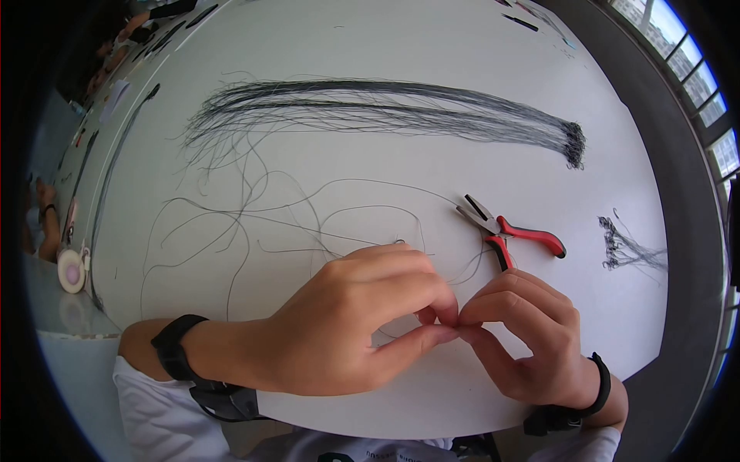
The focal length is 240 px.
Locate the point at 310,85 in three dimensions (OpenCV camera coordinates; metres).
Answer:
(-0.086, -0.169, 0.223)

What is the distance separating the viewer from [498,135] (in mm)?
219

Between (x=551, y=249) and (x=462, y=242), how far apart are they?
0.098 meters

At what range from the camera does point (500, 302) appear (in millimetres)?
107

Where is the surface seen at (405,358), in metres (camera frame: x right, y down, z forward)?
(0.010, 0.063, 0.108)

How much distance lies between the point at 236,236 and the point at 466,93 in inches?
11.22

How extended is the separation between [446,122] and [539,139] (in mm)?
122

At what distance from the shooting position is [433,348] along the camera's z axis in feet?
0.388

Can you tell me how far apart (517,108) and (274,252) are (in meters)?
0.310

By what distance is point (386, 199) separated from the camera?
19.8 centimetres

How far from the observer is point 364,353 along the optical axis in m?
0.101

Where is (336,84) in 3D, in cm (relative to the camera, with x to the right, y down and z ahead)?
(-5.6, -16.8, 22.5)

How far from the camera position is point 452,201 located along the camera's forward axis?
0.650ft

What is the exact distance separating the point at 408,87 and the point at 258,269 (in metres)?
0.239

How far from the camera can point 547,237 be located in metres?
0.186

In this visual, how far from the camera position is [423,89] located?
226mm

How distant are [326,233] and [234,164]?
12.9 cm

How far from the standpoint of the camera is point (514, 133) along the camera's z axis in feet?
0.729
